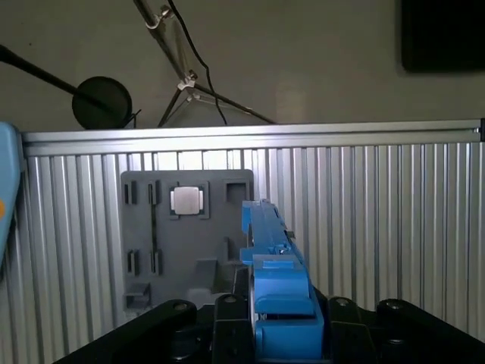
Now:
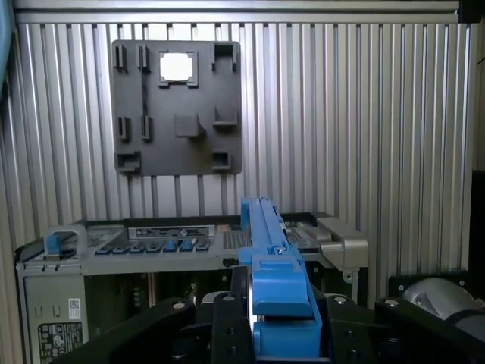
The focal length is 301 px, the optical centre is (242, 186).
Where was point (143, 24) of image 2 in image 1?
[153, 153]
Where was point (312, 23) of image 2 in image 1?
[328, 147]
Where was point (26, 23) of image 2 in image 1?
[35, 156]
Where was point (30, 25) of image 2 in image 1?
[39, 158]
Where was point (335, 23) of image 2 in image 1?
[351, 146]
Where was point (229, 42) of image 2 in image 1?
[242, 170]
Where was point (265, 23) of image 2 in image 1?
[279, 149]
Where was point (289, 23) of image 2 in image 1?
[304, 147]
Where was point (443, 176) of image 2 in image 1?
[467, 298]
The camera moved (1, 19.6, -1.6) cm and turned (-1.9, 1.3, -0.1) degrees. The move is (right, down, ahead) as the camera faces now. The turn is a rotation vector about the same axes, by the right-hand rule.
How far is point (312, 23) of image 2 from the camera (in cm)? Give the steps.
Match in image 1: (328, 147)
Lens distortion: small
Without the rotation = (328, 147) rotated by (1.9, -1.3, 0.1) degrees = (321, 137)
Disparity in y = 137 - 23 = 114 px
Pixels from centre = 137 - 186 = -49 px
Depth = (focal length * move down - pixels from centre * move ahead) / disparity = (301 * 19.6 - (-49) * (-1.6)) / 114 = (5899.6 - 78.4) / 114 = 5821.2 / 114 = 51.1 cm
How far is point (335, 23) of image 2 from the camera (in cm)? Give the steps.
Match in image 1: (351, 146)
Lens distortion: small
Without the rotation = (351, 146) rotated by (1.9, -1.3, 0.1) degrees = (344, 136)
Disparity in y = 136 - 23 = 113 px
Pixels from centre = 136 - 186 = -50 px
Depth = (focal length * move down - pixels from centre * move ahead) / disparity = (301 * 19.6 - (-50) * (-1.6)) / 113 = (5899.6 - 80) / 113 = 5819.6 / 113 = 51.5 cm
